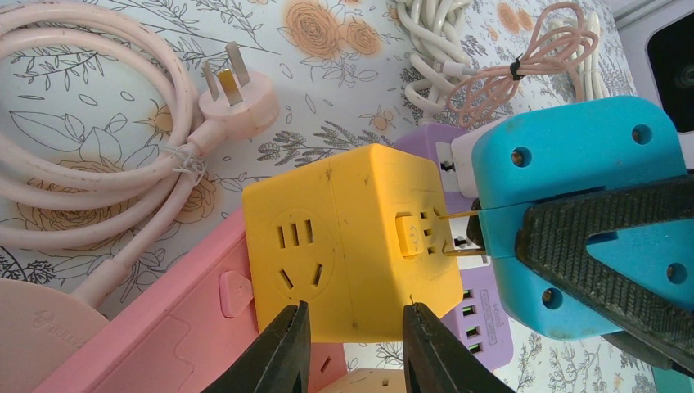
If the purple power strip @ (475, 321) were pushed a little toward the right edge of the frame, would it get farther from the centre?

yes

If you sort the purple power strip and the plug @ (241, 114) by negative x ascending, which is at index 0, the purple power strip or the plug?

the purple power strip

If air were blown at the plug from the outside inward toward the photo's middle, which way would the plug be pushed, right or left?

right

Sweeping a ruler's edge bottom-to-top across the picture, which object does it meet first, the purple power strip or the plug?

the purple power strip

